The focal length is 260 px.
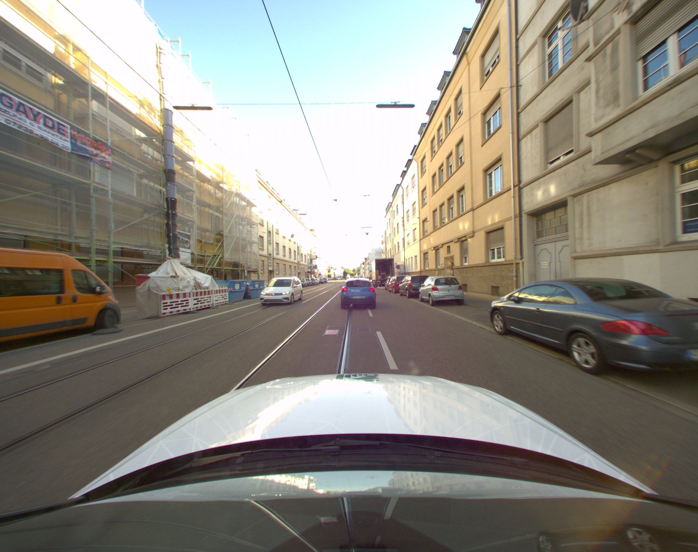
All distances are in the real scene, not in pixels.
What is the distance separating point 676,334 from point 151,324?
43.0ft

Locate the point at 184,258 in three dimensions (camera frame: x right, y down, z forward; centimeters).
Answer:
(-1052, -100, 1627)

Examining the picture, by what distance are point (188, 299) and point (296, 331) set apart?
8025 mm

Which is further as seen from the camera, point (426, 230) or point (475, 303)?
point (426, 230)

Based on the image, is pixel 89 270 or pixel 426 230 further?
pixel 426 230

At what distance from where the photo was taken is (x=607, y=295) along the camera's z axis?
166 inches

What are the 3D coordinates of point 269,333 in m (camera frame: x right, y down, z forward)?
(-2.34, 1.60, 7.21)

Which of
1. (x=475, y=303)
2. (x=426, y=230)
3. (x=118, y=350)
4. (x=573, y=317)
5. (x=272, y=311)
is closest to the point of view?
(x=573, y=317)

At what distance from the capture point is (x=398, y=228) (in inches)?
1716

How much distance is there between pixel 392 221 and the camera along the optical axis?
52123mm

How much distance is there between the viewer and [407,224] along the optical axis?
1447 inches

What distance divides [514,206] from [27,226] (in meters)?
20.0

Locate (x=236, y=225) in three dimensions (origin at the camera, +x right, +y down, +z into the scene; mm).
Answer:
(-10608, -4379, 23694)

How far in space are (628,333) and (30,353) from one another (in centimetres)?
1139

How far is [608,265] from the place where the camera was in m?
7.72

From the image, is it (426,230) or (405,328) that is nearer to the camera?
(405,328)

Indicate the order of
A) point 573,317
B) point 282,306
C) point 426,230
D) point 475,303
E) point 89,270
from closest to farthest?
1. point 573,317
2. point 89,270
3. point 475,303
4. point 282,306
5. point 426,230

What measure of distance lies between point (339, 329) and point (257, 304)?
9939 mm

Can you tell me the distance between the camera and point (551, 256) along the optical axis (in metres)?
10.4

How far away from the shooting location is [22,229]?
9.00m

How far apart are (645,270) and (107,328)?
1556cm

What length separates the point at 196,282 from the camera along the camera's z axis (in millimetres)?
13181

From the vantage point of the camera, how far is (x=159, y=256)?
16.8 metres
